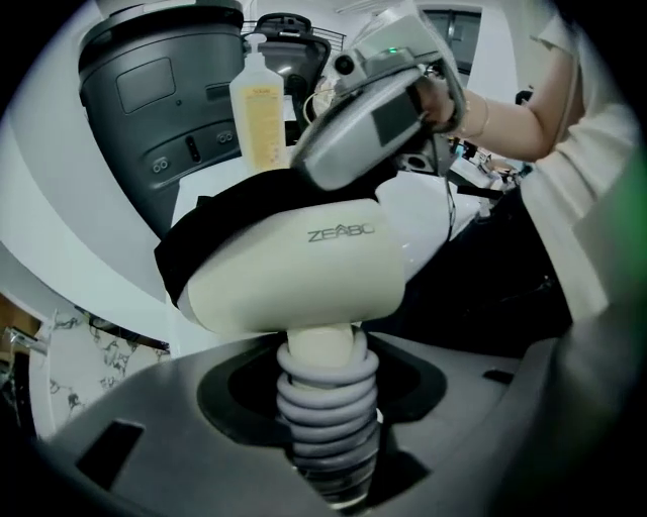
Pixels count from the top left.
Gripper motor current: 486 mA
Query: Give me the depth of the point at [281, 304]. Measure in centimetres.
Result: About 7.9 cm
Query: The point at [347, 314] to the point at pixel [303, 268], how far? Measure in centimetres.
Result: About 3.6 cm
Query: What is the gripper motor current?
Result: 486 mA
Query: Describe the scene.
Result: A pale cylindrical device with a black band sits in the centre, with a grey coil wound around the post below it. Behind it are a pump bottle with a yellow label and large dark grey containers against white surfaces. On the right, a person in a light top is holding a grey and white device.
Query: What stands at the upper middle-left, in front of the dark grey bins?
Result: A pump bottle
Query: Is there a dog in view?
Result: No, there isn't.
Query: Compute the depth of the point at pixel [303, 268] in camera coordinates. Measure in centimetres.
Result: About 7.7 cm
